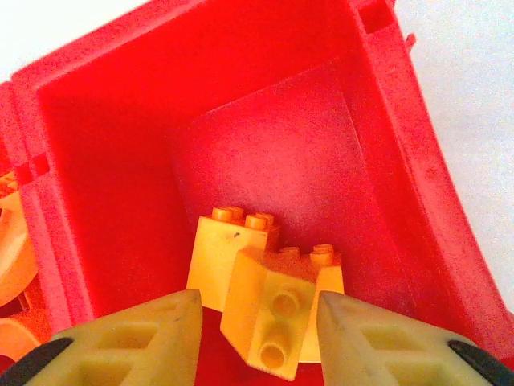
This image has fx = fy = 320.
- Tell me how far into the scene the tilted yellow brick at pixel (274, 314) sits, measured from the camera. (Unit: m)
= 0.10
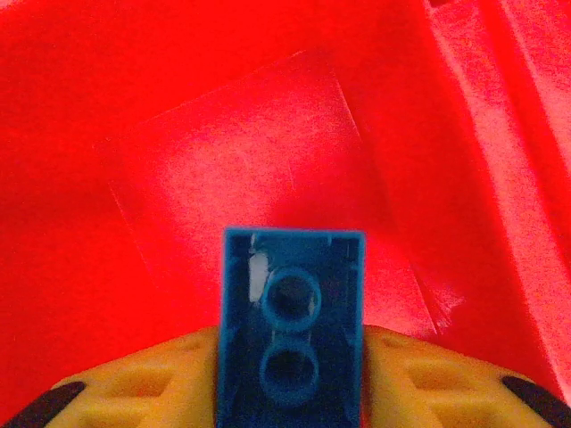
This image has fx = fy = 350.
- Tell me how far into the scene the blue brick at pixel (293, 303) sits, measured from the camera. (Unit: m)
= 0.09
